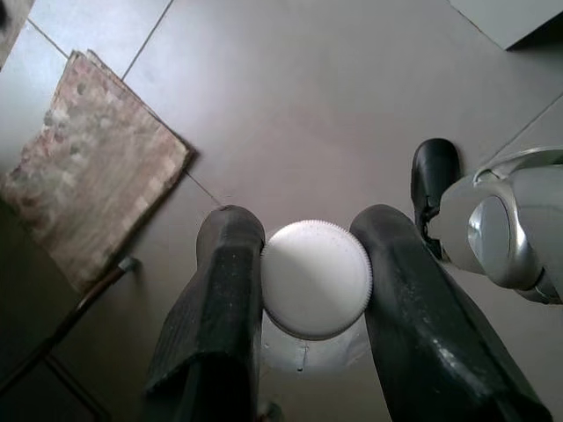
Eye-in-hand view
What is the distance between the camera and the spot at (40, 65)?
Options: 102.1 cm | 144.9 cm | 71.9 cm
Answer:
71.9 cm
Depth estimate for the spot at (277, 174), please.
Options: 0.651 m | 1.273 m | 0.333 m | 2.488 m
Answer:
0.651 m
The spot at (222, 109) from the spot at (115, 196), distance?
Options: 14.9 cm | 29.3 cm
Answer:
29.3 cm
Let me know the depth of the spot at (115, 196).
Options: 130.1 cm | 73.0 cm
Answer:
73.0 cm
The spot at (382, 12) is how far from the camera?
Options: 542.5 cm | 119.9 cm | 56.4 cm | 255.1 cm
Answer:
56.4 cm
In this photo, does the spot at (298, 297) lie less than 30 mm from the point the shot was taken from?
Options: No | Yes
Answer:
No
